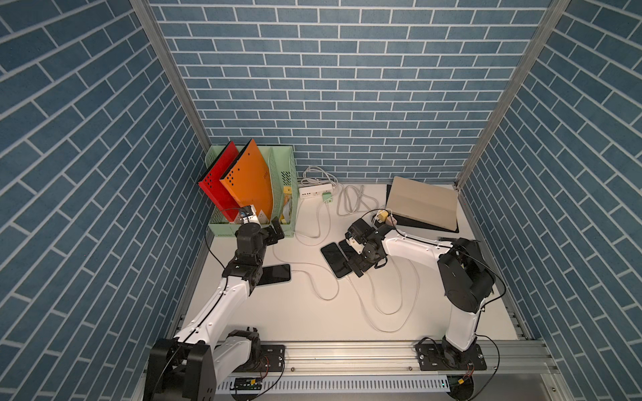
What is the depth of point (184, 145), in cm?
93.9
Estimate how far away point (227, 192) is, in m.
0.85
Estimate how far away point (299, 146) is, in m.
1.11
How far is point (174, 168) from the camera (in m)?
0.88
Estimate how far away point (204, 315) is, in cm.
47.3
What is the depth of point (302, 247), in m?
1.00
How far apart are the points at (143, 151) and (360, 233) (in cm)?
69.5
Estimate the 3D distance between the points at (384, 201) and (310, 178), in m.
0.38
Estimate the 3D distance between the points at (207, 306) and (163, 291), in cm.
45.5
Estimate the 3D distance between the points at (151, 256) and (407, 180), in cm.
108.5
